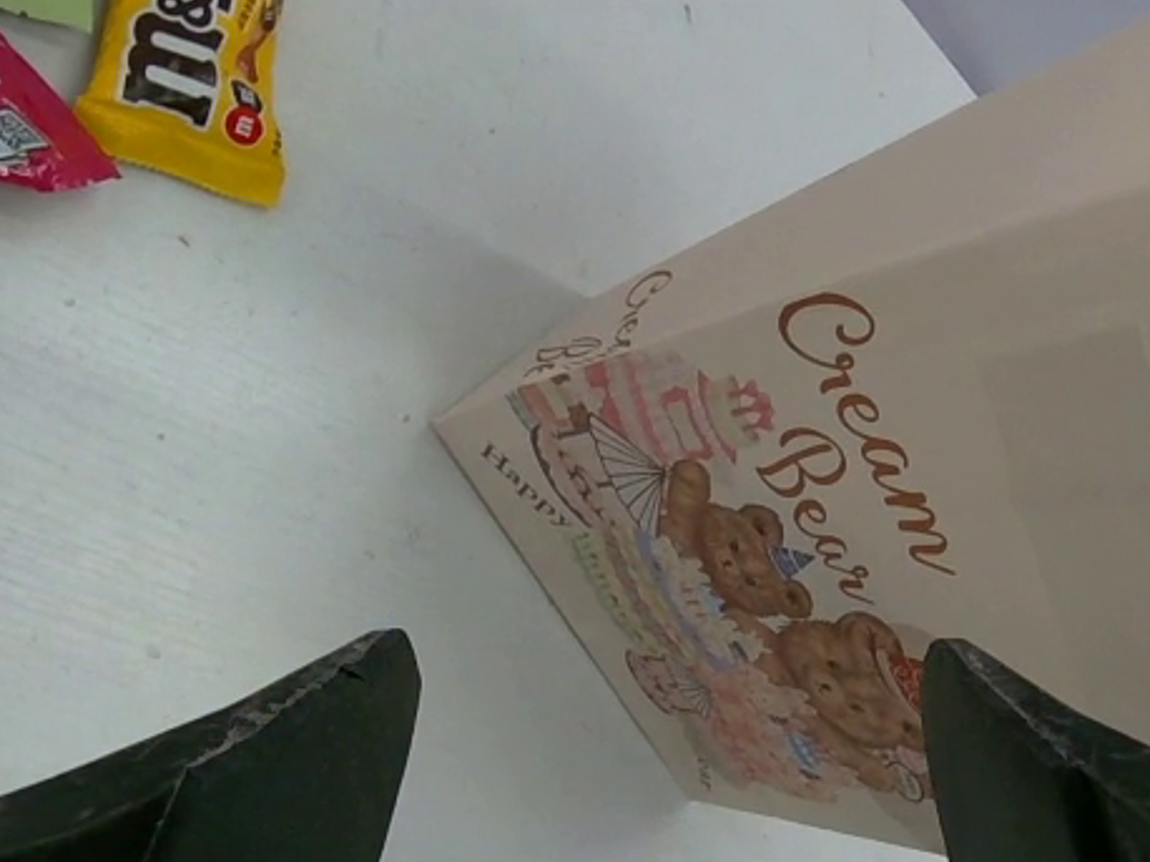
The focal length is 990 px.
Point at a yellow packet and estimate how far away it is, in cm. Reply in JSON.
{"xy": [179, 91], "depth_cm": 31.1}
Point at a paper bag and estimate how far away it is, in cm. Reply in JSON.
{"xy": [915, 410], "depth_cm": 24.3}
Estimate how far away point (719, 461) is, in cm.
29.6
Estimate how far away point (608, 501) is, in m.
0.341
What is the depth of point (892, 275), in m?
0.227
